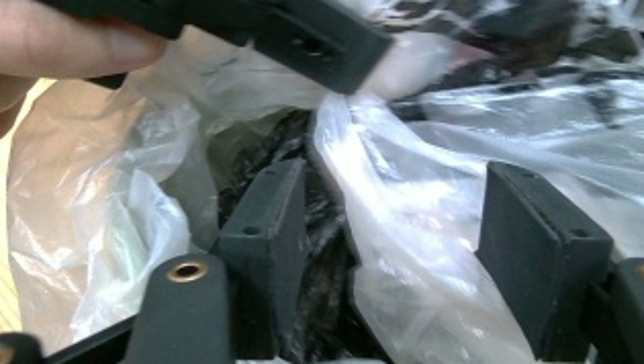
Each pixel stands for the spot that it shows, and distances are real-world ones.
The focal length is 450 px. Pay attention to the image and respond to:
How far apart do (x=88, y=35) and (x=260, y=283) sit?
0.080 meters

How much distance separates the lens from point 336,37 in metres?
0.125

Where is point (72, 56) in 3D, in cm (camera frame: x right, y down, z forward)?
(-6.1, -3.1, 11.3)

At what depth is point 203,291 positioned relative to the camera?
0.065 meters

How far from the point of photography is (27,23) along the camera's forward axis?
107 millimetres

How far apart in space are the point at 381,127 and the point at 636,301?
2.58 inches

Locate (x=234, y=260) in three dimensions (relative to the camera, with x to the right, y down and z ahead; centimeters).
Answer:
(-1.4, 1.2, 7.1)

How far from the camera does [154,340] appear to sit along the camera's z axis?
5.8 cm

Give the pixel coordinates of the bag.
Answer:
[436,266]

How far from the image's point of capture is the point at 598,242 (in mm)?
63

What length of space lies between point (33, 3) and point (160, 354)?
92mm

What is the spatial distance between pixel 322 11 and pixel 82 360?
9.7 cm

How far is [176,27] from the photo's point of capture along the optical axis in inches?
4.32

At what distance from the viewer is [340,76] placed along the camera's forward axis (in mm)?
115

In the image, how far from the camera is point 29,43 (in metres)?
0.109
